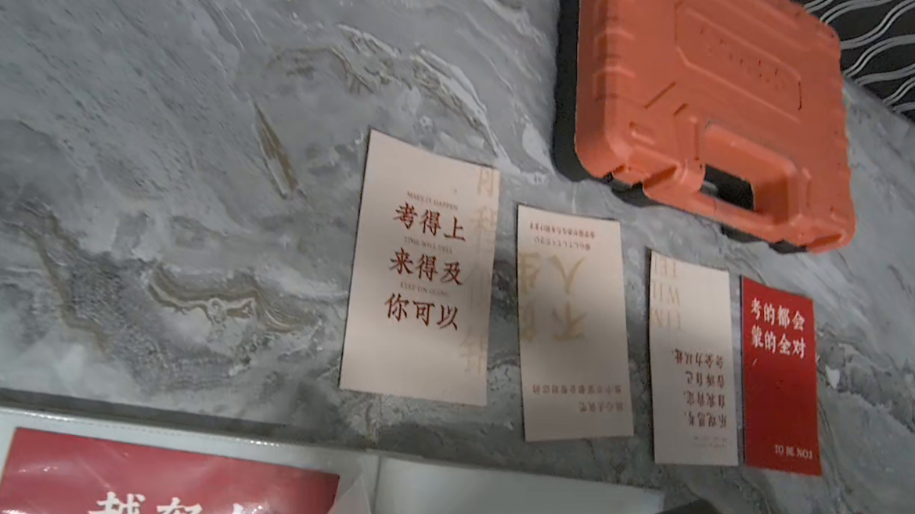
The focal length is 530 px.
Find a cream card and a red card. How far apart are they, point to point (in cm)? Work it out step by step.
Cream card: at (429, 203), depth: about 32.8 cm
Red card: at (779, 347), depth: about 45.0 cm
Offset in the image plane: about 32.5 cm
Depth offset = 45.0 - 32.8 = 12.2 cm
Distance = sqrt(offset in the image plane^2 + depth offset^2) = sqrt(32.5^2 + 12.2^2) = 34.7 cm
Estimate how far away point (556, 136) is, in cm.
37.5
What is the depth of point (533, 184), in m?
0.367
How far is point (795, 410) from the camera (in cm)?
44.4
